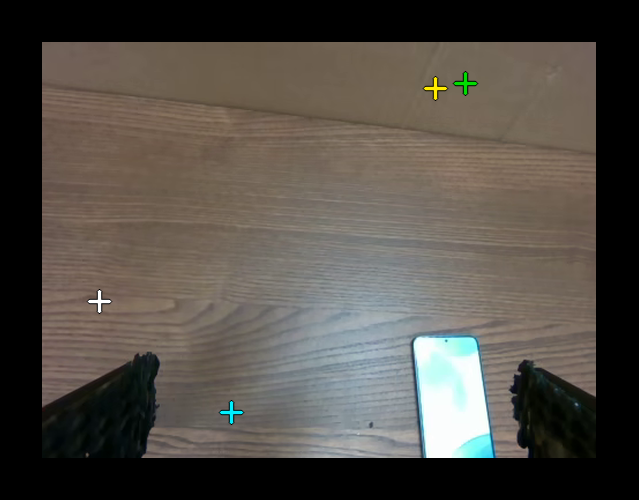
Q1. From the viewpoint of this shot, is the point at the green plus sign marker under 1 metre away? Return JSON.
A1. {"value": true}

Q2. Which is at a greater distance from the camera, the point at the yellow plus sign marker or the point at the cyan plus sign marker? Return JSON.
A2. {"value": "point at the yellow plus sign marker"}

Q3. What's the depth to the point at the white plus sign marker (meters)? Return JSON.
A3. {"value_m": 0.398}

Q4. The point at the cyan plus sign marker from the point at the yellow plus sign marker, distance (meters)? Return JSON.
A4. {"value_m": 0.425}

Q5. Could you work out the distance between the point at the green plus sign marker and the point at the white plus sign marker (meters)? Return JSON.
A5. {"value_m": 0.472}

